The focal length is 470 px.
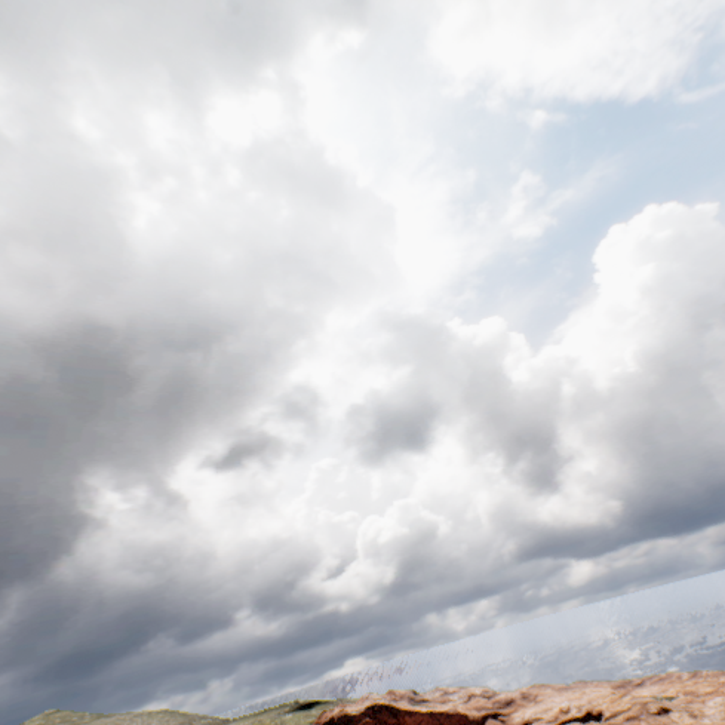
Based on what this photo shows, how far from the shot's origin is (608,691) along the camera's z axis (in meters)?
76.7

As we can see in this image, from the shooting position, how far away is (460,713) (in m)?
74.1

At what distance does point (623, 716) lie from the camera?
201ft

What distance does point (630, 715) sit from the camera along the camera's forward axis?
61.2 metres

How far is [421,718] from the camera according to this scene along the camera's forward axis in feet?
236

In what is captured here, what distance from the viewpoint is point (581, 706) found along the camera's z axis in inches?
2678

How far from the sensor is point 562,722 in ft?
216

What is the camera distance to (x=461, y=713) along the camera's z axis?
74251mm
